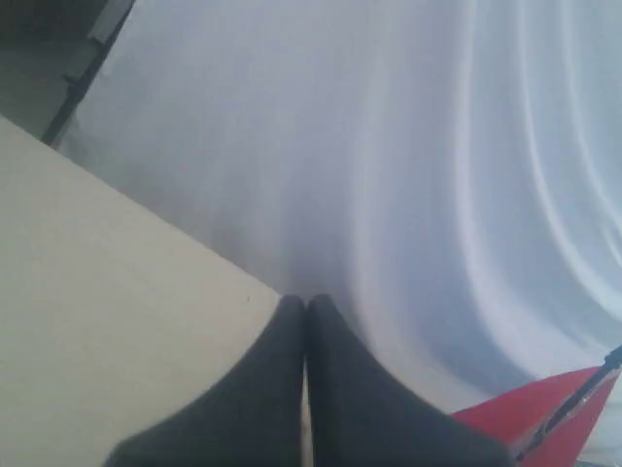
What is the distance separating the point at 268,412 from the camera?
6.6cm

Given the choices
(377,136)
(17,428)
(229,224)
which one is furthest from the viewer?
(229,224)

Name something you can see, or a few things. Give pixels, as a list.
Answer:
- red flag (544, 419)

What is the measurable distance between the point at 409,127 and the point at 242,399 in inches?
24.23

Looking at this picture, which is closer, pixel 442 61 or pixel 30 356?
pixel 30 356

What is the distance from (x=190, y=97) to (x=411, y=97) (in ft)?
1.109

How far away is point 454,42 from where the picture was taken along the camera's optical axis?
0.584 metres

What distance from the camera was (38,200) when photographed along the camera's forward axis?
523 mm

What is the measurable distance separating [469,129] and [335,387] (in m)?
0.605

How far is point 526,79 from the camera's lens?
1.913 feet

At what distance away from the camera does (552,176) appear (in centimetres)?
63.9

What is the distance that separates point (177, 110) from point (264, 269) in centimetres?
29.3

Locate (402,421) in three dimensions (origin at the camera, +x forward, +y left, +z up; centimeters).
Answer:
(6.3, -1.2, -2.7)

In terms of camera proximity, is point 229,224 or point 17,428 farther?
point 229,224

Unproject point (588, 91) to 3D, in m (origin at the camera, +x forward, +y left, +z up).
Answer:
(0.593, -0.342, 0.147)

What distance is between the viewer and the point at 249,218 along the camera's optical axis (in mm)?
802

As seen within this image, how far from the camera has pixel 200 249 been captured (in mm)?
693

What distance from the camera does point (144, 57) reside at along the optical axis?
0.735m
